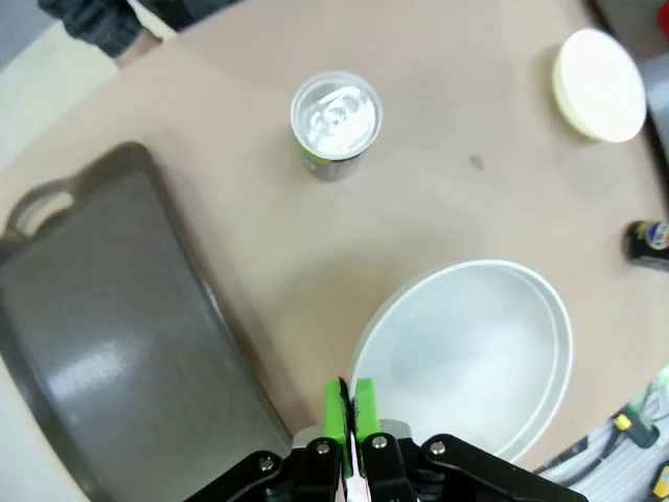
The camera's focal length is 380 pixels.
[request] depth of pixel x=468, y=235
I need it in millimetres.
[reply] 328 millimetres
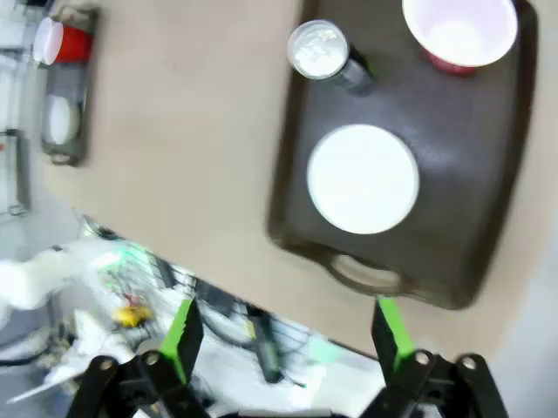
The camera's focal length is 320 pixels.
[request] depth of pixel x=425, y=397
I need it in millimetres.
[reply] 86 millimetres
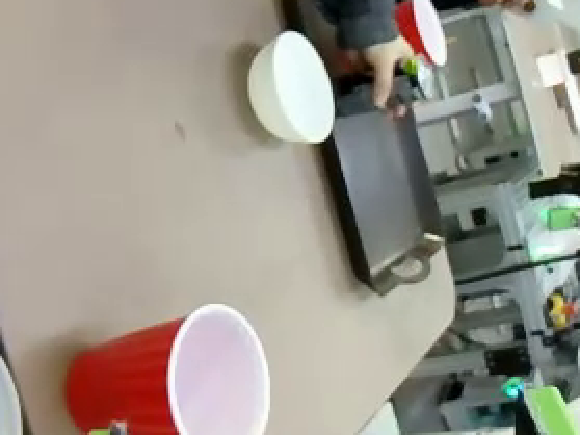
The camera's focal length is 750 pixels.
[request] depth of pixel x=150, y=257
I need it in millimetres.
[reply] 574 millimetres
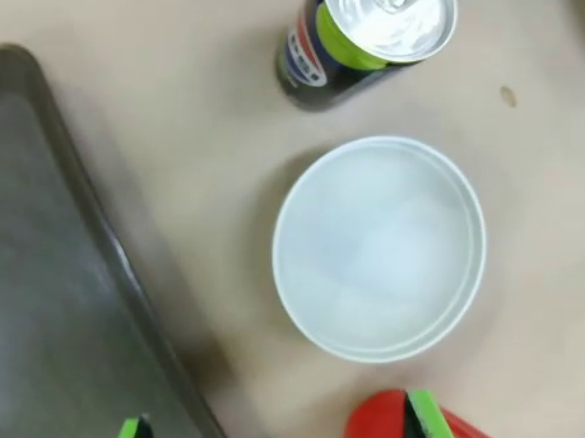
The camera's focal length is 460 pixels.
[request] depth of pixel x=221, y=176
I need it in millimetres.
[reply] 251 millimetres
